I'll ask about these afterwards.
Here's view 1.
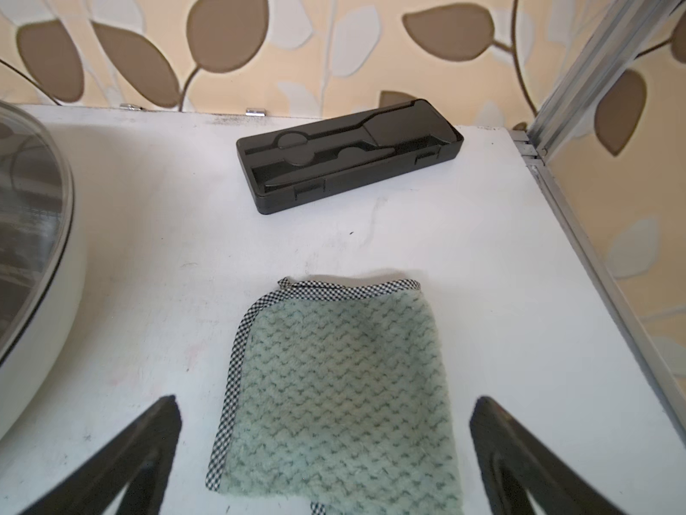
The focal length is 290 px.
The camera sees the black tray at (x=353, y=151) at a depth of 0.304 m.
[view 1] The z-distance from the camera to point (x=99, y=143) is 0.302 m.
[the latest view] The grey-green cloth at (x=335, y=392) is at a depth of 0.194 m.
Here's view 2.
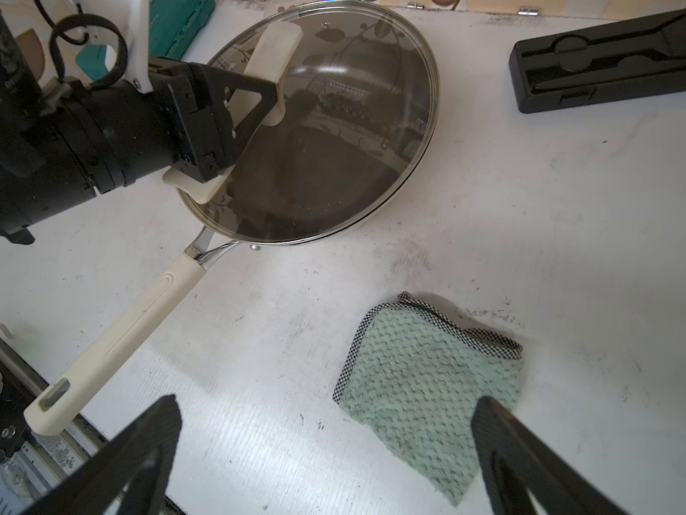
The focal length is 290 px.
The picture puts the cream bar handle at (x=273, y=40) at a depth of 0.266 m.
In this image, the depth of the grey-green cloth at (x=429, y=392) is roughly 0.283 m.
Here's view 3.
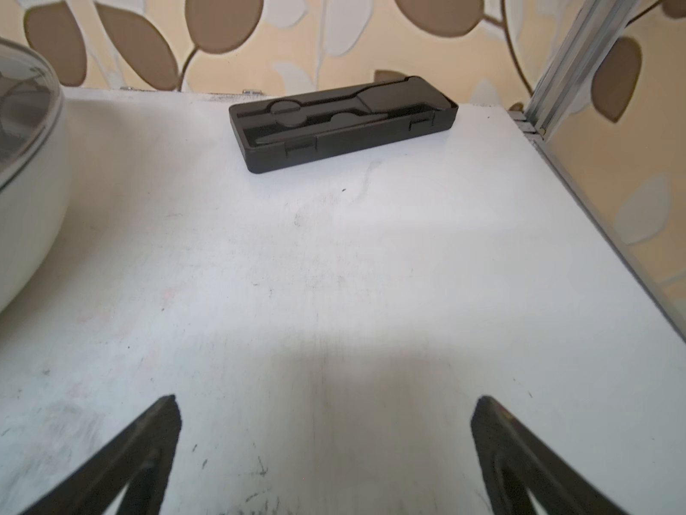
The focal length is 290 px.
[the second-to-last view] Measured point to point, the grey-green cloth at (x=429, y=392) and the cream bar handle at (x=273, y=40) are 0.345 m apart.
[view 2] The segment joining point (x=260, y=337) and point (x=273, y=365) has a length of 0.035 m.
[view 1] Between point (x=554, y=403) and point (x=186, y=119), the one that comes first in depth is point (x=554, y=403).
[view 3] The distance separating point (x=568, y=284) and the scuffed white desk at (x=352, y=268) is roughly 0.164 m.
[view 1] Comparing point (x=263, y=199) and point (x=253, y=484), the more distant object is point (x=263, y=199).
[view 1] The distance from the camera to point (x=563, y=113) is 0.354 m.
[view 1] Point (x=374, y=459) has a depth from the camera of 0.179 m.
